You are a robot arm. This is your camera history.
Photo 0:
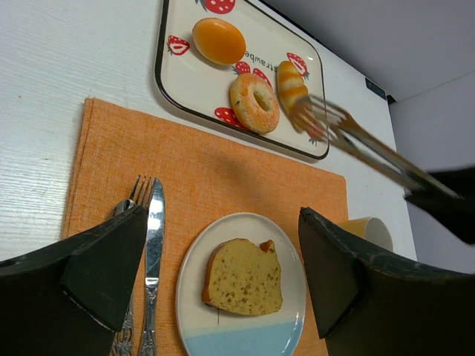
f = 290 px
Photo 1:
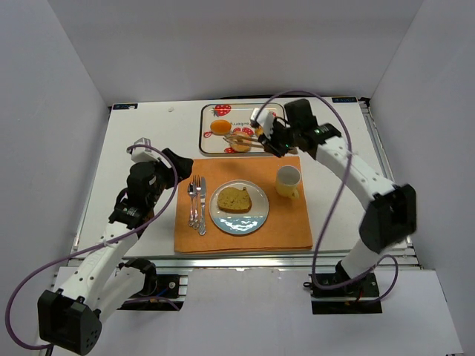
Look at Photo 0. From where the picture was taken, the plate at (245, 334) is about 0.355 m away.
